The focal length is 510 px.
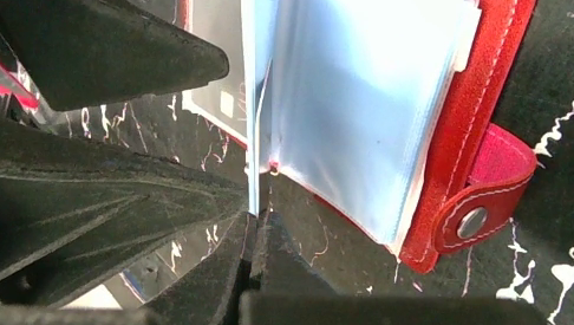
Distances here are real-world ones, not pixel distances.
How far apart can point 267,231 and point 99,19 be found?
0.361ft

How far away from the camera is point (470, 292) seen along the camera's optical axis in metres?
0.18

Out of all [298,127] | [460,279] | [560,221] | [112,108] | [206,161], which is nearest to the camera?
[560,221]

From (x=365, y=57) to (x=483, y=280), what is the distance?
0.279 ft

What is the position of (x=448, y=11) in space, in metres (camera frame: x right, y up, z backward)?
(0.045, 0.043, -0.144)

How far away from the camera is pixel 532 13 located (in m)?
0.14

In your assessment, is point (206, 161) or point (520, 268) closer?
point (520, 268)

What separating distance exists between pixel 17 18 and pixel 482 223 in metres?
0.17

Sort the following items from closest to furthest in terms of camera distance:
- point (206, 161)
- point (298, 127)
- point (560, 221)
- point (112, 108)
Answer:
point (560, 221) → point (298, 127) → point (206, 161) → point (112, 108)

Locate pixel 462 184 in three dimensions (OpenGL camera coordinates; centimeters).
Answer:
(5.5, -0.7, -16.2)

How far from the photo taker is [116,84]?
0.668 ft

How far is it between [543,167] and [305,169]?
3.67 inches

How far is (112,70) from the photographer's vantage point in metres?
0.20

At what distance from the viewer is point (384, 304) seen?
33mm

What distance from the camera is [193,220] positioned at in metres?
0.16

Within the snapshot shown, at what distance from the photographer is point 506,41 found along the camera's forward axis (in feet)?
0.46

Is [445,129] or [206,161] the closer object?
[445,129]

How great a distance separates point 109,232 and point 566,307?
5.53 inches

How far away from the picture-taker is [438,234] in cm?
12.7

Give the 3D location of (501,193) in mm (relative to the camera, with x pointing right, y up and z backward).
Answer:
(54, -8, -130)

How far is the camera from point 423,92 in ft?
0.52

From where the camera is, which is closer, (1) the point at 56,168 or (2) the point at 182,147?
(1) the point at 56,168

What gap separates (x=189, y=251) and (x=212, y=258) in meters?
0.24
